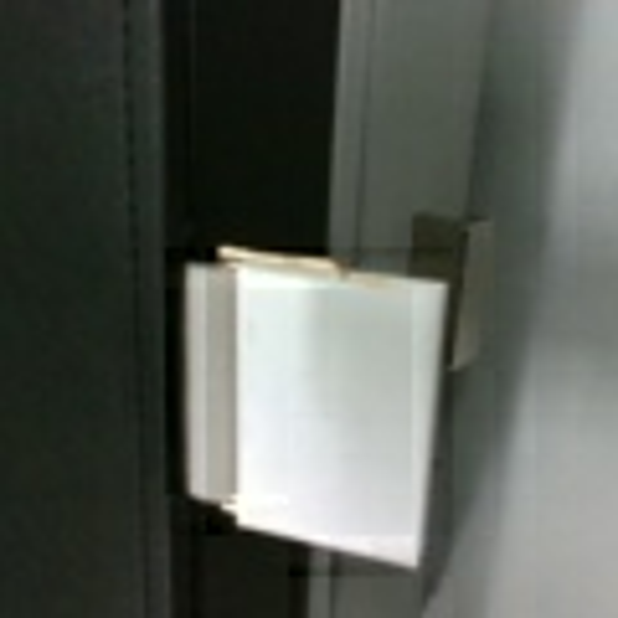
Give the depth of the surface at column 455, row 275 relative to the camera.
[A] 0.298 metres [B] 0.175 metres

[B] 0.175 metres

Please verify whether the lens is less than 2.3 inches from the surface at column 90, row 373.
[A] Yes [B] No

[B] No

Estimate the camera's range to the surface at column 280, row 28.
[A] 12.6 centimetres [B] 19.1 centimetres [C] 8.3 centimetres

[A] 12.6 centimetres

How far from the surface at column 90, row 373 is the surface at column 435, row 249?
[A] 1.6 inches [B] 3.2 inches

[B] 3.2 inches

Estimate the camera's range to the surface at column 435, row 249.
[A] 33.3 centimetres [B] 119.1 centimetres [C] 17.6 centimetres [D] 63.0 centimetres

[C] 17.6 centimetres

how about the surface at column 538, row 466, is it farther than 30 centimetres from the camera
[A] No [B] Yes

[A] No

